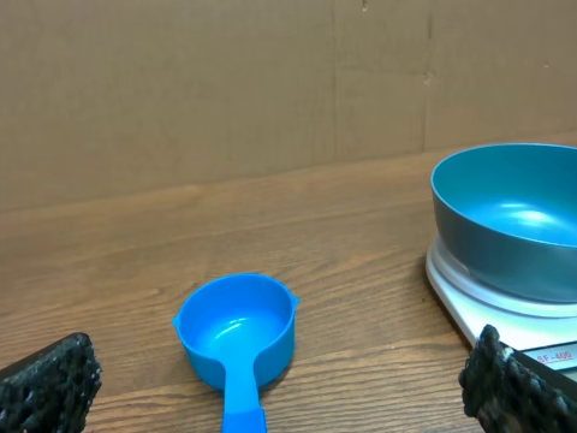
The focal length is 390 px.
Operator: Estimate the real-world distance between point [219, 410] and point [543, 221].
Robot: approx. 32.7 centimetres
Operator: Estimate the real-world distance between point [101, 167] and point [565, 325].
Robot: approx. 58.8 centimetres
Operator: Estimate the real-world distance between point [525, 185] and point [494, 251].
Robot: approx. 14.8 centimetres
Operator: Does point [525, 185] lie beyond 85 centimetres of the camera?
Robot: no
